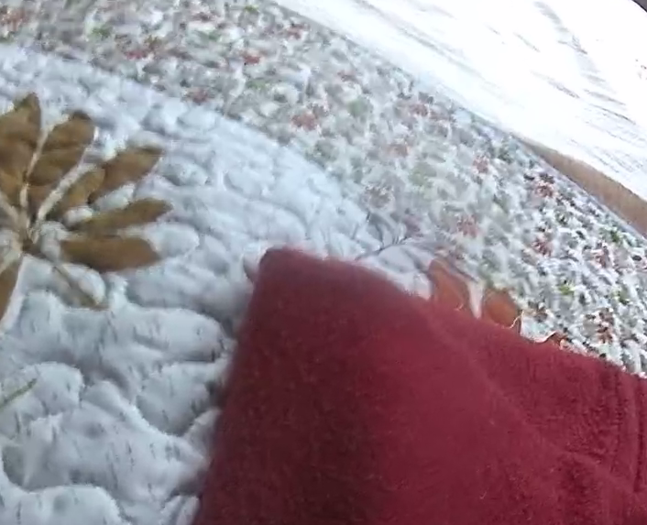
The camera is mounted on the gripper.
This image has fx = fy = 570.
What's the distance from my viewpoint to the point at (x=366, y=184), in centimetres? around 26.6 centimetres
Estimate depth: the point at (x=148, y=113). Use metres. around 0.239 metres
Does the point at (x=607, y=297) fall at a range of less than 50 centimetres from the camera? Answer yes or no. yes
